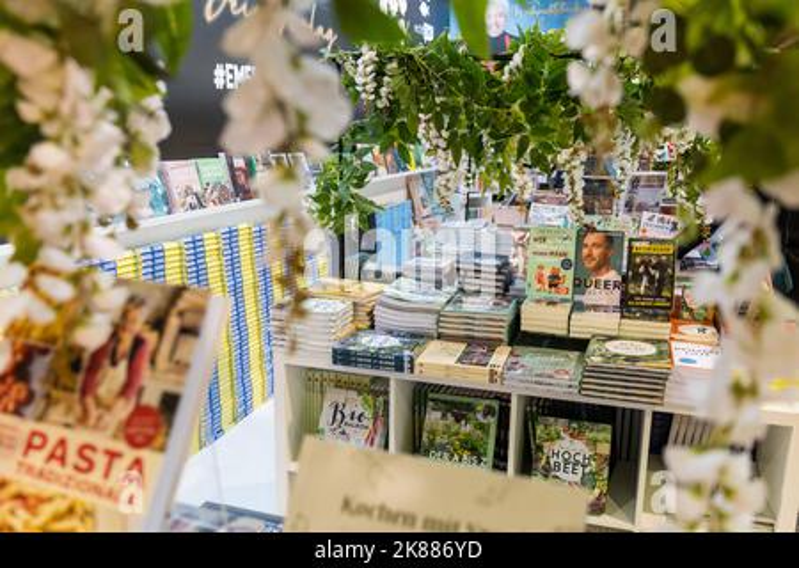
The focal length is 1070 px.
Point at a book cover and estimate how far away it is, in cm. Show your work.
Position in the image: (574, 455)
Edges: (531, 412), (606, 489)
Apparent span = sqrt((606 - 531)^2 + (489 - 412)^2) = 107 px
Actual span ≈ 27.0 cm
Depth = focal length * actual span / apparent span = 1070 * 27.0 / 107 = 270.0 cm
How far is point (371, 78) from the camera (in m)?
2.912
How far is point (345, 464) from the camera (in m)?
1.258
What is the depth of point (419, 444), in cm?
298.4
